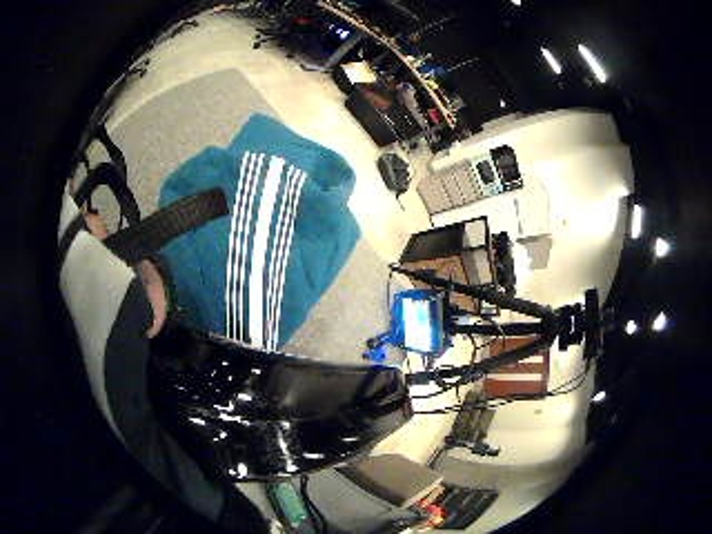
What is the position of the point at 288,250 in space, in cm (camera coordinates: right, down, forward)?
(-8.5, -0.8, 18.5)

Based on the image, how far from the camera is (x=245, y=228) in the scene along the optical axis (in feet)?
0.505

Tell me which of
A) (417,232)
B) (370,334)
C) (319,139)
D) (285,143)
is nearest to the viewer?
(285,143)

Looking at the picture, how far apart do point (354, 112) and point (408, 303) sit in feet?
5.788

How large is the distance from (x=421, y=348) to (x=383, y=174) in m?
1.458

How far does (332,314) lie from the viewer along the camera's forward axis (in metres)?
0.264

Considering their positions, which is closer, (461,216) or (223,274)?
(223,274)

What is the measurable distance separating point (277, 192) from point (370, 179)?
1318 mm

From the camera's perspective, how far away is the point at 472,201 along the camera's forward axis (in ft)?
5.652

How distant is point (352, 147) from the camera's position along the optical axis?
1241 mm

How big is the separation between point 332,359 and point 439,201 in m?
2.111

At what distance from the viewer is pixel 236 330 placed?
14.8 cm

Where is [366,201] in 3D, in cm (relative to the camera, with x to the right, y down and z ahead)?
(3.6, -42.8, 124.8)

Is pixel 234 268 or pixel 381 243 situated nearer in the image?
pixel 234 268

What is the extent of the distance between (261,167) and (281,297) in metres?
0.146

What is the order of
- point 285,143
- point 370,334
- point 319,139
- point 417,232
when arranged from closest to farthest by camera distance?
point 285,143, point 370,334, point 319,139, point 417,232

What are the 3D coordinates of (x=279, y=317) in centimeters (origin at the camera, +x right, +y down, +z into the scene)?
(-10.0, 7.3, 18.6)

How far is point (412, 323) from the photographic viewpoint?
0.341 m

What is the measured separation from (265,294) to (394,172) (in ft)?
5.067

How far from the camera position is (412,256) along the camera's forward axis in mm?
1373

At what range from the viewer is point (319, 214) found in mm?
177

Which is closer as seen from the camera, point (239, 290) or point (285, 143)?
point (239, 290)

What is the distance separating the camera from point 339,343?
0.263 m
